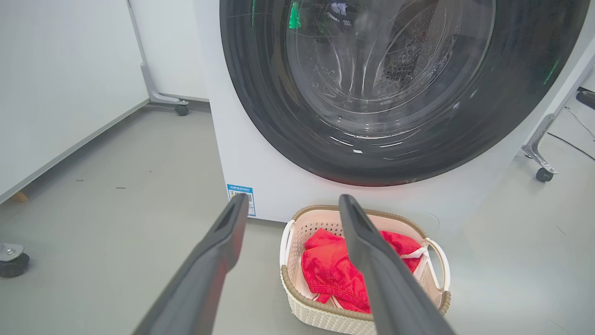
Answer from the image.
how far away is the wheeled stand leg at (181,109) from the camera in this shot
113.0 cm.
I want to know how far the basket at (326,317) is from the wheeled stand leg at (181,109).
116.0 cm.
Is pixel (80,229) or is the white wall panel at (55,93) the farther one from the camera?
The white wall panel at (55,93).
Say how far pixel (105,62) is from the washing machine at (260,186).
85.9 cm.
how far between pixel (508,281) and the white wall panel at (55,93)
142.4 cm.
